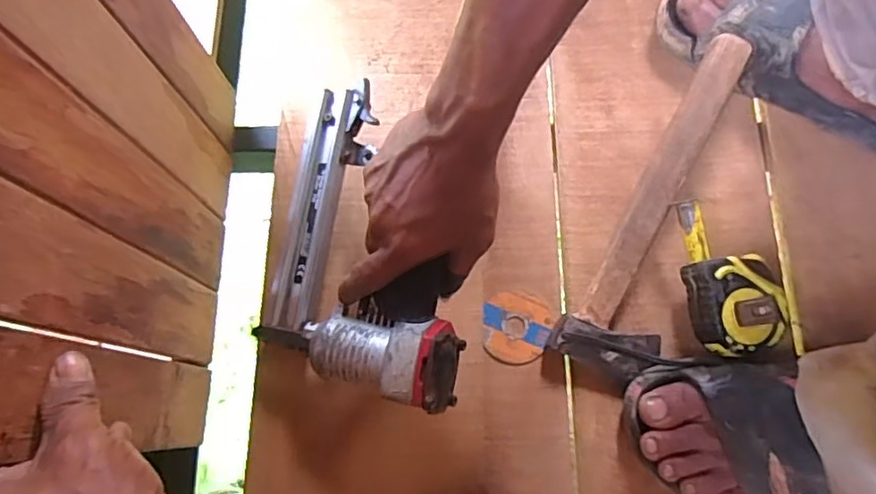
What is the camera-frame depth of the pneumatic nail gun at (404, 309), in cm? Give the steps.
Opposite edges: (364, 79), (362, 384)
True span across the view ≈ 23.9 cm
Span in the image = √((364 - 362)² + (384 - 79)²) = 305 px
Focal length ≈ 590 px
Depth = focal length × true span / span in the image = 590 × 23.9 / 305 = 46.2 cm
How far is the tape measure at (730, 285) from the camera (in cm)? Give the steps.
Opposite edges: (696, 200), (731, 357)
True span across the view ≈ 13.5 cm
Span in the image = √((731 - 696)² + (357 - 200)²) = 161 px
Depth = focal length × true span / span in the image = 590 × 13.5 / 161 = 49.5 cm
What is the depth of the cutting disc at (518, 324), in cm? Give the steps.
Opposite edges: (518, 291), (518, 366)
True span across the view ≈ 6.4 cm
Span in the image = 366 - 291 = 75 px
Depth = focal length × true span / span in the image = 590 × 6.4 / 75 = 50.3 cm
